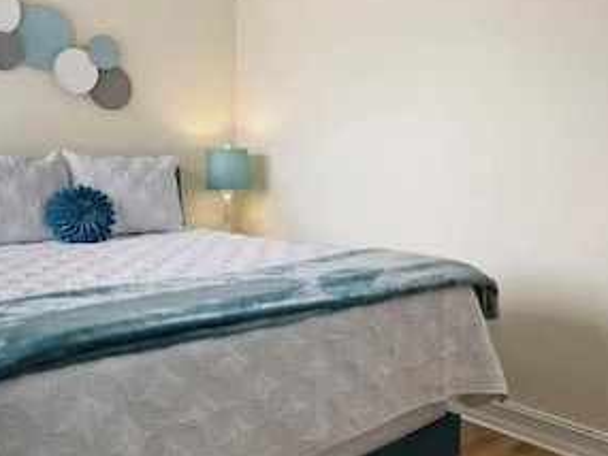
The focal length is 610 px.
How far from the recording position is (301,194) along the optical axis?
372cm

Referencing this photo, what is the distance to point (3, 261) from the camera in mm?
2266

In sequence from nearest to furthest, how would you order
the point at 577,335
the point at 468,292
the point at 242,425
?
1. the point at 242,425
2. the point at 468,292
3. the point at 577,335

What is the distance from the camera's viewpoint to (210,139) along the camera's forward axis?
13.3 feet

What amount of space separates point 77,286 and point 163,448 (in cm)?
73

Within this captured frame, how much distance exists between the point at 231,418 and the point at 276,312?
268 millimetres

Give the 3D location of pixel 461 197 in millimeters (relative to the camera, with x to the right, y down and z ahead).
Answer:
(727, -158, 2902)

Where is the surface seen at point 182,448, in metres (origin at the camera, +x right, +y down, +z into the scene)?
(-0.27, 0.47, 1.36)

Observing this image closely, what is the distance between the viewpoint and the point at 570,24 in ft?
8.03

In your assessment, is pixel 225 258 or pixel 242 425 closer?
pixel 242 425

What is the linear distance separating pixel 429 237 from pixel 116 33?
7.13 ft

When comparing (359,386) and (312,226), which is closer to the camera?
(359,386)

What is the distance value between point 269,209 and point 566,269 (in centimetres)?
189

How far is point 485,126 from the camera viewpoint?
9.13ft

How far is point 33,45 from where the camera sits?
3.16 meters

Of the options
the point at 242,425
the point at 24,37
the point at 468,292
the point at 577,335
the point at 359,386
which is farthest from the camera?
the point at 24,37

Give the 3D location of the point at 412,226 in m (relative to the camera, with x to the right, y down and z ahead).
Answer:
(0.54, -0.02, 3.13)

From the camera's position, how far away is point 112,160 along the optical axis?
3.17 metres

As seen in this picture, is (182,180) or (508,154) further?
(182,180)

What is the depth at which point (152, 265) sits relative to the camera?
7.32 feet

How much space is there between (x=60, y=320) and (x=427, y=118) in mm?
2173

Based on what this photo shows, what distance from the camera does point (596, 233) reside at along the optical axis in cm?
248

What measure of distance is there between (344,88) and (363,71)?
0.55 ft
